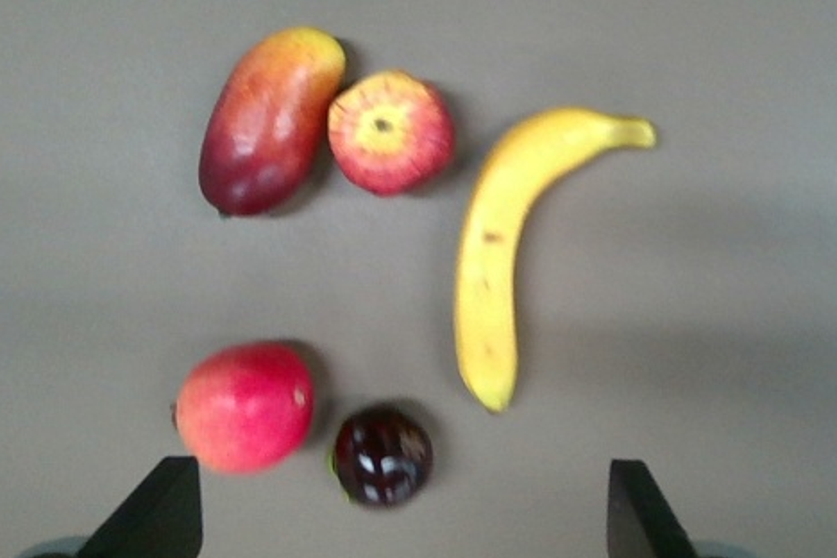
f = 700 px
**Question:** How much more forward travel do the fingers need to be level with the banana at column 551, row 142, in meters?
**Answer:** About 0.236 m, forward only.

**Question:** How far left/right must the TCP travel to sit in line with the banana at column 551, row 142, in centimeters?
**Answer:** Estimate: 6.9 cm right.

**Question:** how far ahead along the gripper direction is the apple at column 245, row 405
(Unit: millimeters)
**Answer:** 222 mm or so.

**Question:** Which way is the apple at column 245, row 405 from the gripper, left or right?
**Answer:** Easy: left.

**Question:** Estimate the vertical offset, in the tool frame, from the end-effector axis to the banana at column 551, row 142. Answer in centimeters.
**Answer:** It's 9.4 cm up in the gripper's frame.

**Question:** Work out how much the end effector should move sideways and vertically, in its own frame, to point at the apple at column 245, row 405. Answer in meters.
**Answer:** Go 0.104 m left and 0.053 m down.

